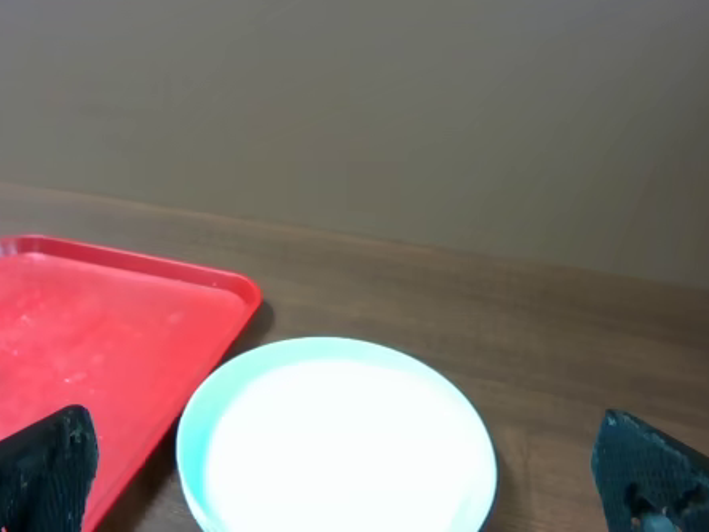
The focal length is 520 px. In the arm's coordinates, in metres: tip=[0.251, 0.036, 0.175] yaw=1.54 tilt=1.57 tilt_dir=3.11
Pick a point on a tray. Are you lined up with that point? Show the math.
Tray: at (47, 323)
Spot straight below the gripper: below the image
Gap right in the image ≈ -0.229 m
Gap up in the image ≈ 0.283 m
Image right, in the arm's axes = (cos(yaw), sin(yaw)) = (cos(1.54), sin(1.54)) = (0.031, 1.000)
Image up, in the arm's axes = (-sin(yaw), cos(yaw)) = (-1.000, 0.031)
Move = gap right · image right + gap up · image up = -0.229 · (0.031, 1.000) + 0.283 · (-1.000, 0.031) = (-0.290, -0.220) m
New position = tip + move = (0.251, 0.036) + (-0.290, -0.220) = (-0.039, -0.184) m
Distance to move = √((-0.290)² + (-0.220)²) = 0.364 m
Lined up (within 0.02 m)? 0.364 ≥ 0.02, so no
